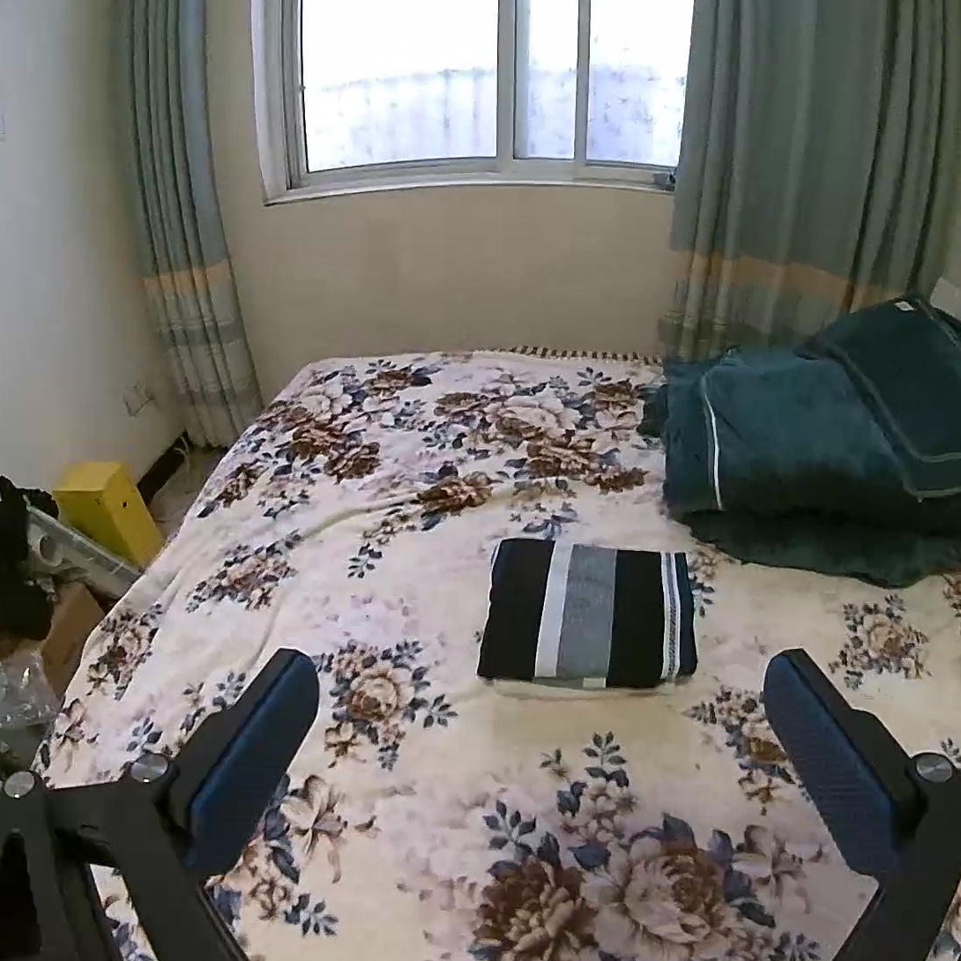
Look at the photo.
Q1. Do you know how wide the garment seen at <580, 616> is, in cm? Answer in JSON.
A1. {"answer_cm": 29.2}

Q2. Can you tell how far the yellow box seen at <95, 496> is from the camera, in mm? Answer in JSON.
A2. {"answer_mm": 1131}

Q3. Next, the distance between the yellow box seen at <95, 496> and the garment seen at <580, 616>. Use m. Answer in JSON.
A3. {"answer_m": 1.345}

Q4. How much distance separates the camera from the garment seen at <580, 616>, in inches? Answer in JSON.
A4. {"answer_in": 29.6}

